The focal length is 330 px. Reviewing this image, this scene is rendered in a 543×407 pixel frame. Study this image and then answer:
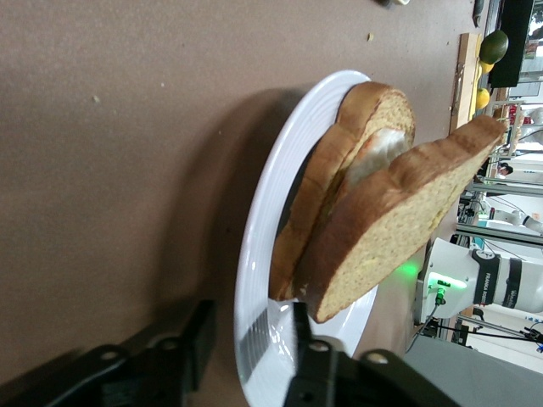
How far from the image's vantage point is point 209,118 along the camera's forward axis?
0.482ft

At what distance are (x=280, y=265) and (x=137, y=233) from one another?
0.256 ft

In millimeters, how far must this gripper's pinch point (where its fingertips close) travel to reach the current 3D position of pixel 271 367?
24

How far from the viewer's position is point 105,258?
0.12m

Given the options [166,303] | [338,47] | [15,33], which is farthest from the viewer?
[338,47]

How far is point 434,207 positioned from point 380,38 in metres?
0.20

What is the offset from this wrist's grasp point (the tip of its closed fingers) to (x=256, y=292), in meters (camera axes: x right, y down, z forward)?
(0.003, -0.026, -0.023)

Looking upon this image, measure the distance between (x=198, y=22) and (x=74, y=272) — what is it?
0.352 ft

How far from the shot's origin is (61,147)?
0.10 metres

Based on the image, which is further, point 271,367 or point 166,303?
point 271,367

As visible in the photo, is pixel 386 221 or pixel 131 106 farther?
pixel 386 221

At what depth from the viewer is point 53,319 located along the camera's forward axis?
0.10m

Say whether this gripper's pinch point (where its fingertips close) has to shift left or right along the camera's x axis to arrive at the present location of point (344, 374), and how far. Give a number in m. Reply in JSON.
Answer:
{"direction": "right", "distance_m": 0.033}

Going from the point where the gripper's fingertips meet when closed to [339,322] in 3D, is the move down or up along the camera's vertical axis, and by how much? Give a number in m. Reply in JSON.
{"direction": "down", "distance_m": 0.029}

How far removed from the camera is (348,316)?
269 mm

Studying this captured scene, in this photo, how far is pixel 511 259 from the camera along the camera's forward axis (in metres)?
0.72

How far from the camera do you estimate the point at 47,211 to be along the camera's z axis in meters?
0.10

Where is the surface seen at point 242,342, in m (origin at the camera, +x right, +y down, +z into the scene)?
(-0.013, 0.054, 0.131)

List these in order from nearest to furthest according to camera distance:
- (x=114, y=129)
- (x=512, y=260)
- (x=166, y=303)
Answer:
(x=114, y=129) < (x=166, y=303) < (x=512, y=260)

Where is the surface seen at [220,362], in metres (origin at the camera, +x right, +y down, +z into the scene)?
(-0.029, 0.085, 0.178)

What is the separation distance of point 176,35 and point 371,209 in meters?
0.11

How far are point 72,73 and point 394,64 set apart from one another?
34.3 cm

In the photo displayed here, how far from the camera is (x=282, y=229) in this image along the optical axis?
18.7cm

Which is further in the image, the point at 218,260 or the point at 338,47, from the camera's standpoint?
the point at 338,47

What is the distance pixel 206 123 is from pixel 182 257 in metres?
0.06

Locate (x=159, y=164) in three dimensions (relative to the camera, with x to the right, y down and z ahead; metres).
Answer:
(-0.045, -0.017, 0.129)

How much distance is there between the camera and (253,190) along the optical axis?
180mm
